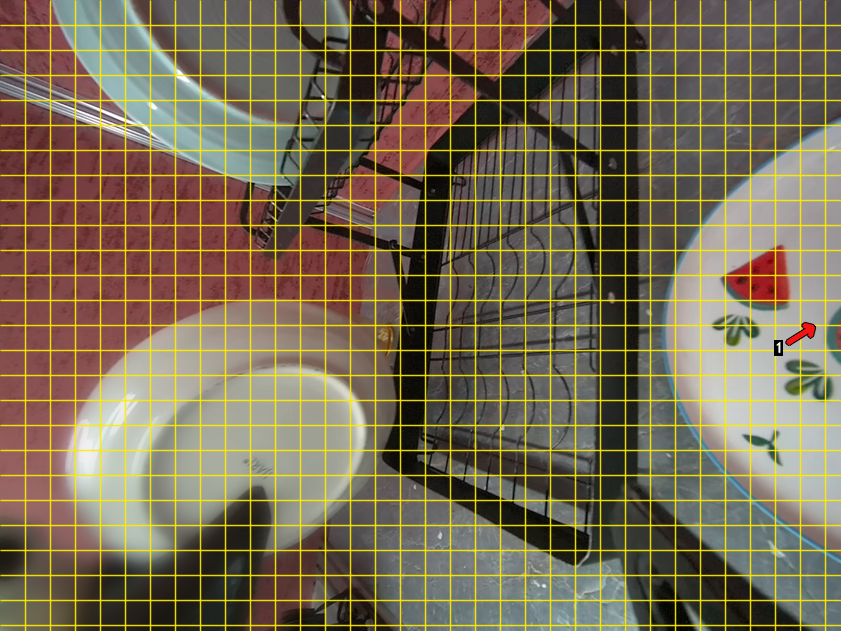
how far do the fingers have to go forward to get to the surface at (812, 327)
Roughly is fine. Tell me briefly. 9 centimetres from the fingertips.
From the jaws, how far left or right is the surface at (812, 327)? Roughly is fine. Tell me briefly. Looks like 20 centimetres right.
